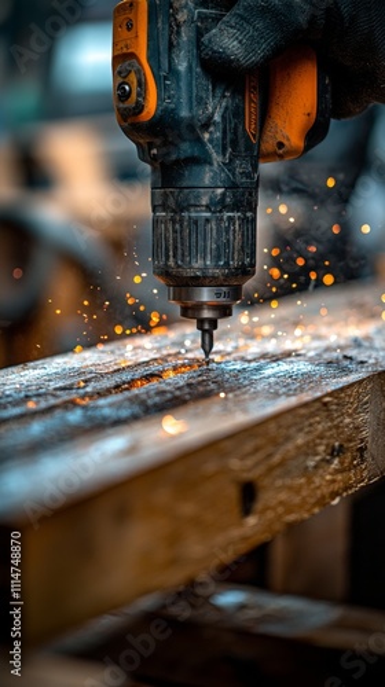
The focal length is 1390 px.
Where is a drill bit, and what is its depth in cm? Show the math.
Position in the image: (206, 335)
Edge pixels: (206, 318), (208, 362)
Size in pixels = √((208 - 206)² + (362 - 318)²) = 44 px
True size ≈ 2.1 cm
Depth = focal length × true size / size in pixels = 1390 × 2.1 / 44 = 66.3 cm
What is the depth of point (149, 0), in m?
0.62
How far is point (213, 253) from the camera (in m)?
0.63
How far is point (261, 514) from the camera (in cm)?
54.3
